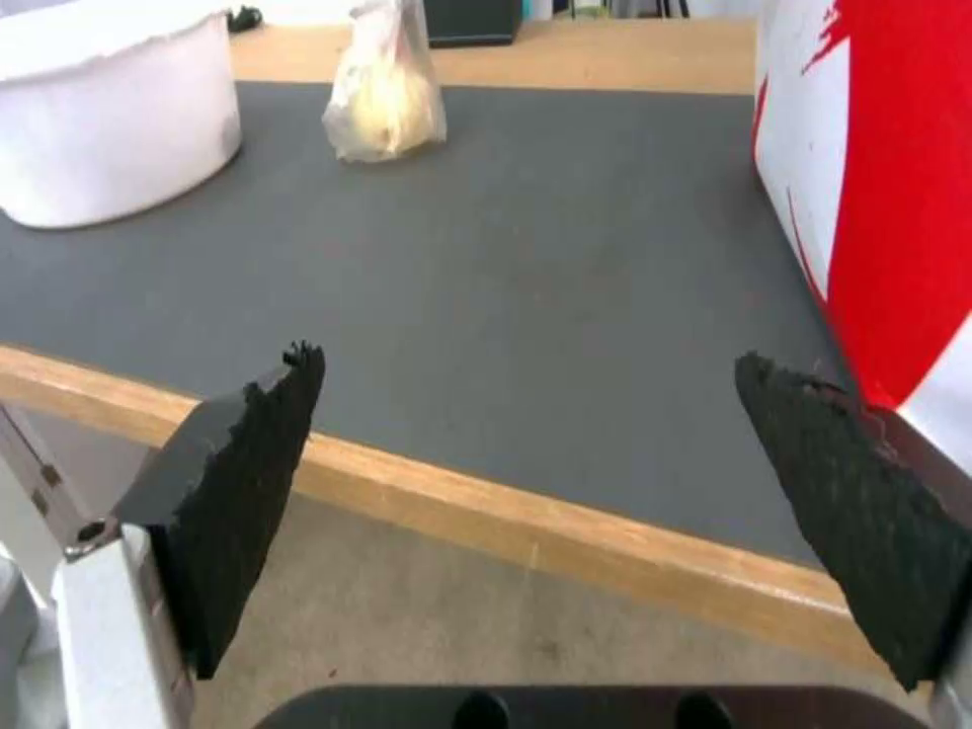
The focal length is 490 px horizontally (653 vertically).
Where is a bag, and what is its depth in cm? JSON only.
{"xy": [386, 109], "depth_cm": 40.0}
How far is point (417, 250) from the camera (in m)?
0.330
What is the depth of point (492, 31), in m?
0.672
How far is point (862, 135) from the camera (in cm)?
19.8
